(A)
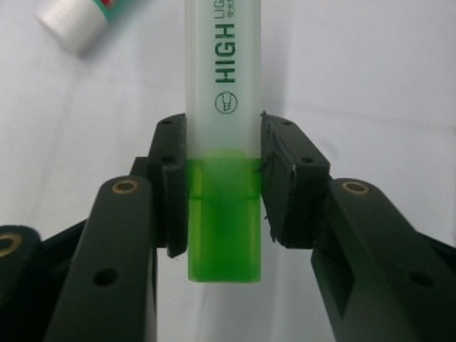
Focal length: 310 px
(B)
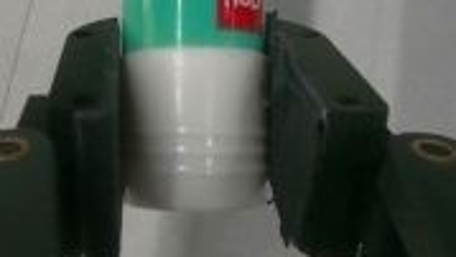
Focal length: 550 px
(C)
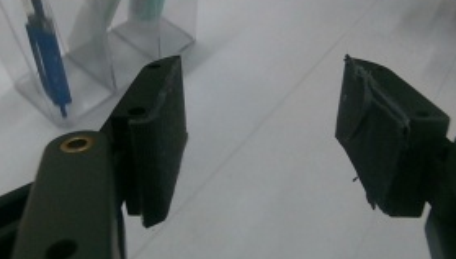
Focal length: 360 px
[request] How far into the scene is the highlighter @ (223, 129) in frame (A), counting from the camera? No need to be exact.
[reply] The distance between the lens and the highlighter @ (223, 129) in frame (A) is 0.09 metres.
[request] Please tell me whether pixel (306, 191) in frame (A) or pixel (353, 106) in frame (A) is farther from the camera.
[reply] For pixel (306, 191) in frame (A) versus pixel (353, 106) in frame (A), the deeper object is pixel (353, 106) in frame (A).
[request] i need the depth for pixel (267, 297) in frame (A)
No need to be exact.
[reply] From where the picture was taken, pixel (267, 297) in frame (A) is about 0.14 metres away.
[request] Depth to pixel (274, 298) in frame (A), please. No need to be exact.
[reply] Looking through the camera, pixel (274, 298) in frame (A) is about 0.14 metres away.
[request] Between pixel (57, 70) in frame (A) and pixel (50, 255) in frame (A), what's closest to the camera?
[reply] Out of pixel (57, 70) in frame (A) and pixel (50, 255) in frame (A), closest to the camera is pixel (50, 255) in frame (A).
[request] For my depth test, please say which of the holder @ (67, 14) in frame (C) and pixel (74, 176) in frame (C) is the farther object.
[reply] Depth comparison of the holder @ (67, 14) in frame (C) and pixel (74, 176) in frame (C): the farther is the holder @ (67, 14) in frame (C).
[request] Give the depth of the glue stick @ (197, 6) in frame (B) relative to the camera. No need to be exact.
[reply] Relative to the camera, the glue stick @ (197, 6) in frame (B) sits at a depth of 0.08 metres.
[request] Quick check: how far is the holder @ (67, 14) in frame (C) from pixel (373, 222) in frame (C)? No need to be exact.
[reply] Measured point to point, the holder @ (67, 14) in frame (C) and pixel (373, 222) in frame (C) are 0.20 metres apart.
